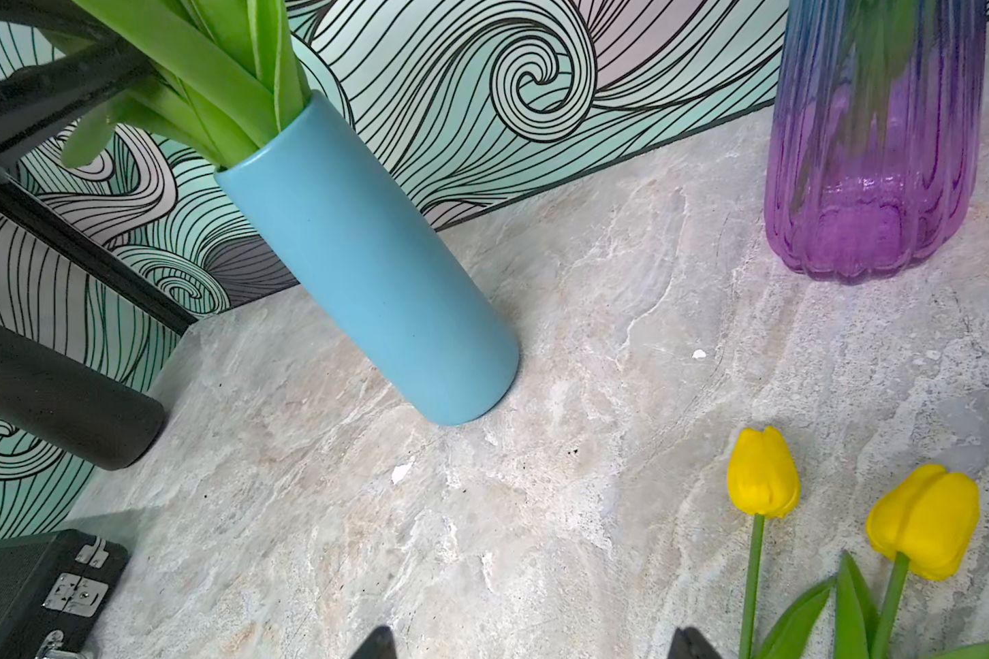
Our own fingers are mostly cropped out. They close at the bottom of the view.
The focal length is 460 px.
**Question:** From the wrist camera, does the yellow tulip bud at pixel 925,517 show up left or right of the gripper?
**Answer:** Right.

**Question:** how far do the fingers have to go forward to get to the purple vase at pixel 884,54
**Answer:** 0.192 m.

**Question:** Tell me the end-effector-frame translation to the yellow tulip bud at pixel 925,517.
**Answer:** Right: 0.167 m, then down: 0.042 m, then forward: 0.089 m.

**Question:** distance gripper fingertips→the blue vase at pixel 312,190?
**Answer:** 0.238 m.

